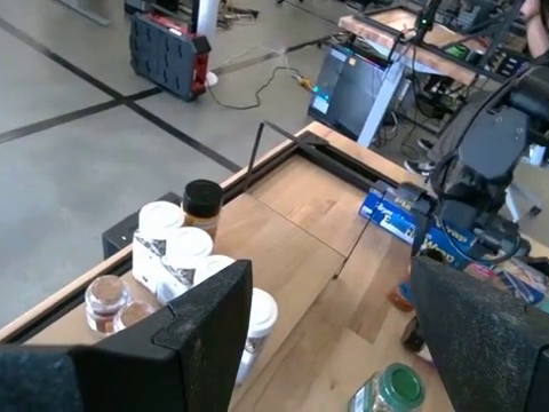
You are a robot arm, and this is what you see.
If you guide a person facing the camera toward the white-labelled jar @ [160, 213] by clock directions, with 12 straight ahead, is it closer to 3 o'clock or 9 o'clock?
A) 3 o'clock
B) 9 o'clock
A
If the photo were mistakenly rotated 180 degrees and then flipped left-to-right, which side of centre would the white-labelled jar @ [160, 213] be on, right or left?
A) left
B) right
A
Which way should I slide the crop box to centre the green-lidded jar @ [391, 393], right or left?
A) left
B) right
B
